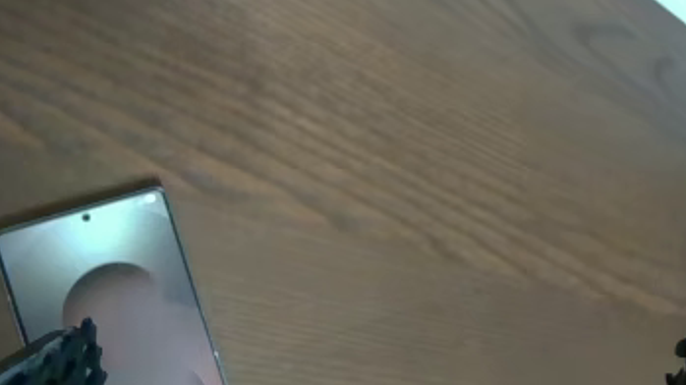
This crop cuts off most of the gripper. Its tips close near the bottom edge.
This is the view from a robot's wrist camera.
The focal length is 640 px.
- Is the gripper to the left of the phone in the image?
A) Yes
B) No
- B)
- what is distance of the phone to the camera
A) 93.6 centimeters
B) 30.5 centimeters
C) 53.4 centimeters
- B)
